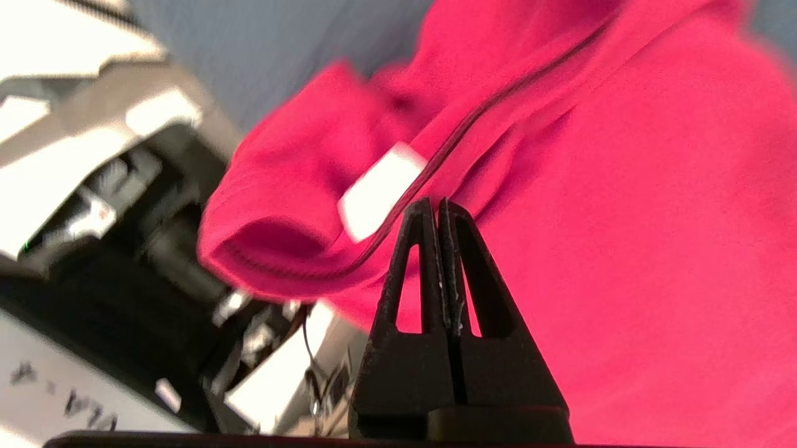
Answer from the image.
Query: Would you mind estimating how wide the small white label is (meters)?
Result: roughly 0.015 meters
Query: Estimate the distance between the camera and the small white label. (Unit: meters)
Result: roughly 0.136 meters
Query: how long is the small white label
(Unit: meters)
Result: roughly 0.036 meters
